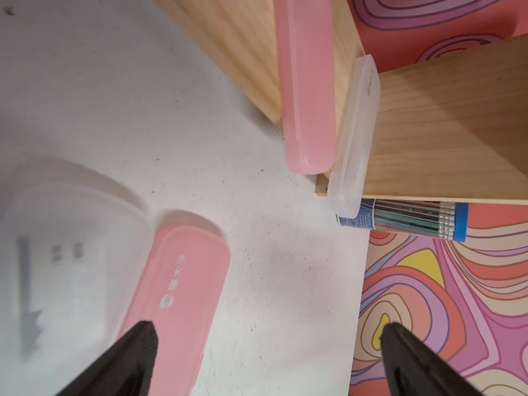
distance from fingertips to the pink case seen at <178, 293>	0.12 m
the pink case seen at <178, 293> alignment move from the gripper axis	left by 0.08 m, then down by 0.06 m
